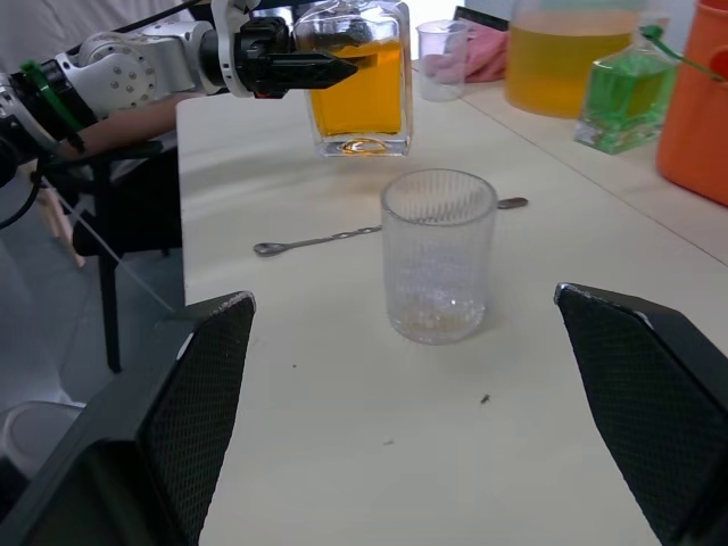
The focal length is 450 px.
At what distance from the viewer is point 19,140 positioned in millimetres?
370

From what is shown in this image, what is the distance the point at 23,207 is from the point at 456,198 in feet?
1.192

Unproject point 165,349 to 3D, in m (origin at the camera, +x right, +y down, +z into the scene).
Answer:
(-0.030, 0.012, 0.067)

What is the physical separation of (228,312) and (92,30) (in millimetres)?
1002

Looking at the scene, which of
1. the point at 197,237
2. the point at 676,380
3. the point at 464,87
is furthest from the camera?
the point at 464,87

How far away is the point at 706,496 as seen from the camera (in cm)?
6.1

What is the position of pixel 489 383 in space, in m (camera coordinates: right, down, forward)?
(0.076, 0.069, 0.266)

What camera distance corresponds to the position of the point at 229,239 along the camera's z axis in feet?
1.314

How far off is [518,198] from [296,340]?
25.4cm

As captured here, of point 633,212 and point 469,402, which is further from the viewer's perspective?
point 633,212

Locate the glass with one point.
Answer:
[438,256]

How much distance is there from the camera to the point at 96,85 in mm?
366

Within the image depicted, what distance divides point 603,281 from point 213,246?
318 mm

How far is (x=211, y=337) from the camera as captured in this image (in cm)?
7.7

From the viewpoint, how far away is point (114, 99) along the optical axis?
14.79 inches

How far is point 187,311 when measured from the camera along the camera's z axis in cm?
8.1

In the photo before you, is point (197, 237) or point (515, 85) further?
point (515, 85)

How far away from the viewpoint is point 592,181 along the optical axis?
441 millimetres
